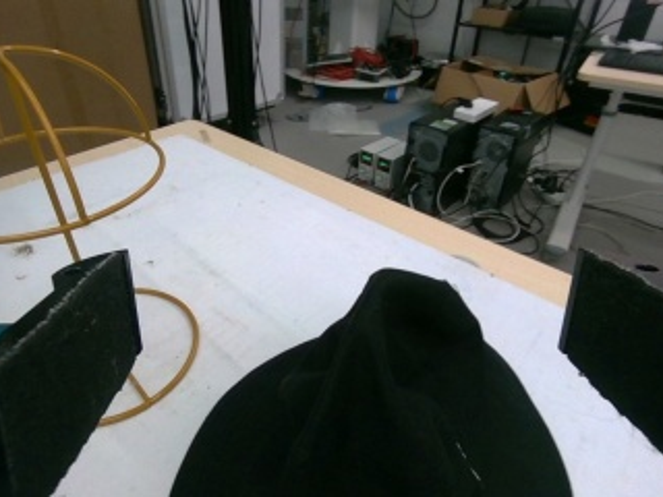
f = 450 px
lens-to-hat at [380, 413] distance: 203 millimeters
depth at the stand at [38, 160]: 278 millimeters
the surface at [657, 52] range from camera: 1416 millimeters
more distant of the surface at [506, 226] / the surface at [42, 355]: The surface at [506, 226]
